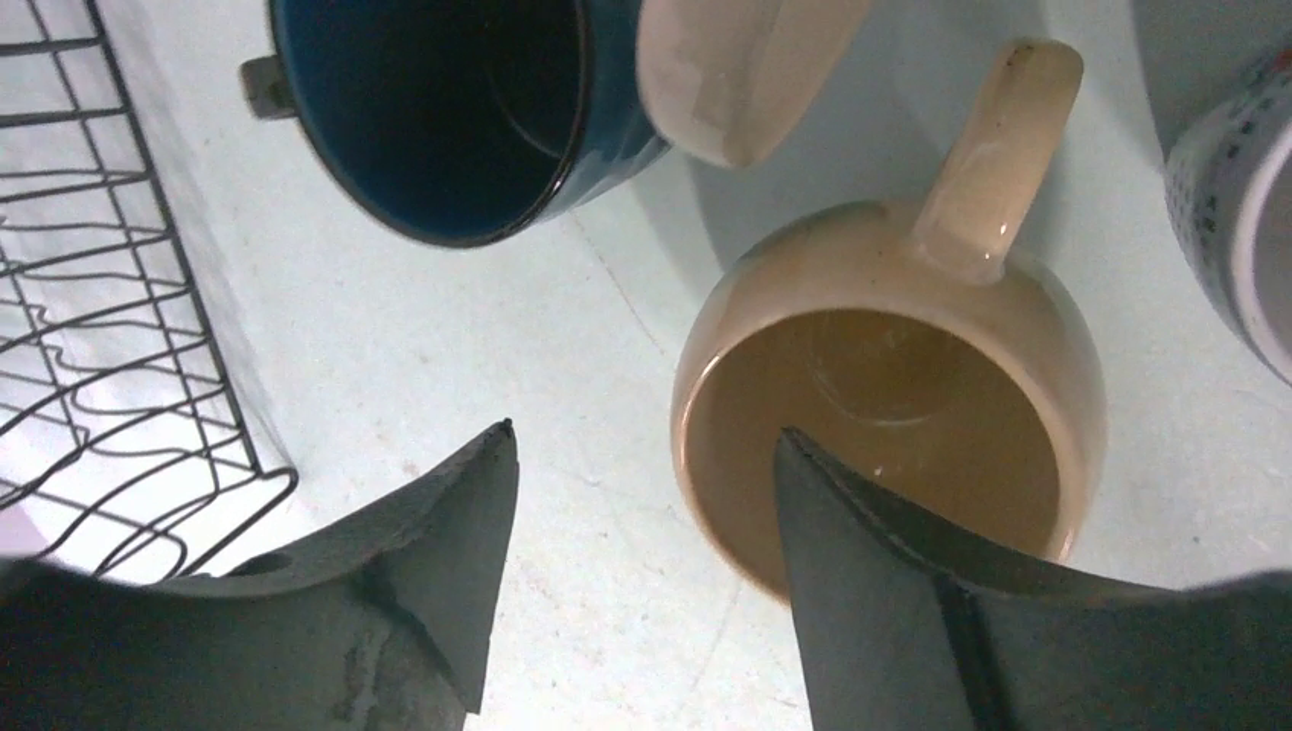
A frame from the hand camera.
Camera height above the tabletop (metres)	0.216
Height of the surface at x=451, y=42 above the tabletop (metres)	0.023
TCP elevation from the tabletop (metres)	0.098
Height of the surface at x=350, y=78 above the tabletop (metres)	0.069
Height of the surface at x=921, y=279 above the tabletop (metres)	0.085
